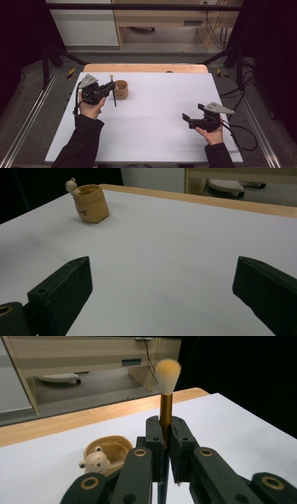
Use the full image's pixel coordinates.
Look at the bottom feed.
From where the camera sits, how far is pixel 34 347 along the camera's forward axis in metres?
1.065

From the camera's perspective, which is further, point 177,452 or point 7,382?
point 7,382

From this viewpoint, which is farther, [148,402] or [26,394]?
[26,394]

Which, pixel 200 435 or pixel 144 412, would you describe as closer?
pixel 200 435

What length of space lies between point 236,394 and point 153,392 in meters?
0.917

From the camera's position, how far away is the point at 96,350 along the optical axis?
4.193 feet

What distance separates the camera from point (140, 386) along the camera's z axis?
6.270ft

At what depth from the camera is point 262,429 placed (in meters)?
0.463

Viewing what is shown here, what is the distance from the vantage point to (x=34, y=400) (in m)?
1.259

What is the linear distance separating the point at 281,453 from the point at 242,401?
892mm

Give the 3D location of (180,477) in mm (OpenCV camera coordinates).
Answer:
(18, 32, 83)

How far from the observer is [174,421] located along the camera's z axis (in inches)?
4.03

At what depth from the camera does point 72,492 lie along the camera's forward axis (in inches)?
2.08

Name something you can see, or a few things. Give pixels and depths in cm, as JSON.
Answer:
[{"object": "upright brush", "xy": [166, 411], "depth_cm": 9.7}]

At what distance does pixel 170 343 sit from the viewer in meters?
1.587

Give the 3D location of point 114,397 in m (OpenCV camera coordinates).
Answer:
(-0.369, -0.240, 1.638)

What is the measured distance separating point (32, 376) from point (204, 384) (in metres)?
1.468

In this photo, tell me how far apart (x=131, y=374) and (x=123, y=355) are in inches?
26.70
